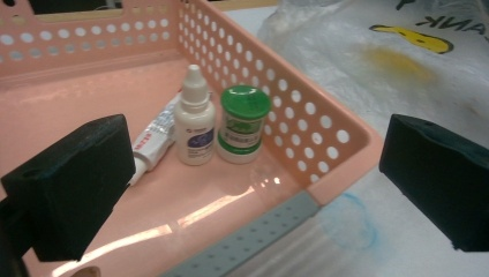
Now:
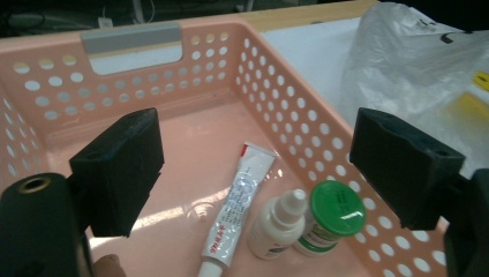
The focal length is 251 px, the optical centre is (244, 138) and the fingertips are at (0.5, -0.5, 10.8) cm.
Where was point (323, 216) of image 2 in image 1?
[231, 106]
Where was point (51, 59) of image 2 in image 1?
out of view
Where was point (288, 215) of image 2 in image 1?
[190, 90]
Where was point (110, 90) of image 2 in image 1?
[54, 39]
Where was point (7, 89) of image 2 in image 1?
out of view
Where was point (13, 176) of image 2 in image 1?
out of view
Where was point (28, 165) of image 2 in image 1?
out of view
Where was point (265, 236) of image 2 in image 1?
[179, 124]
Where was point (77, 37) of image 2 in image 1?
out of view
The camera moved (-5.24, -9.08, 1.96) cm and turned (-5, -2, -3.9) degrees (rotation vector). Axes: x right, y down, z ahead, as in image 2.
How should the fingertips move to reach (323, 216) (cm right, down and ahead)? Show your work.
Match in image 1: (231, 106)
Lens distortion: small
With the camera's turn undone = (231, 106) rotated by (5, 2, 3.9) degrees = (243, 83)
Disparity in y = 83 - 216 = -133 px
Pixels from centre = 83 - 138 = -55 px
Depth = (focal length · move down - pixels from centre · move ahead) / disparity = (251 · (-9.08) - (-55) · 1.96) / (-133) = (-2279.08 - (-107.8)) / (-133) = -2171.28 / (-133) = 16.3 cm
Right of the camera = (x - centre x) · depth / focal length = (323 - 244) · 16.3 / 251 = 5.1 cm
Down from the camera = (y - centre y) · depth / focal length = (216 - 138) · 16.3 / 251 = 5.1 cm
Offset = (right, down, depth) - fingertips = (5.1, 5.1, 16.3) - (0.5, -0.5, 10.8) = (4.6, 5.6, 5.5) cm
Between the fingers? no
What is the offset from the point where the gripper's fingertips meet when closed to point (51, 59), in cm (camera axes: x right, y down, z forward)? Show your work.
Match in image 1: out of view, so can't triangulate
Depth by eye ≈ 18.8 cm
Right of the camera ≈ -14.7 cm
Down from the camera ≈ -6.0 cm
Offset = (right, down, depth) - fingertips = (-14.7, -6.0, 18.8) - (0.5, -0.5, 10.8) = (-15.2, -5.5, 8.0) cm
Between the fingers? no
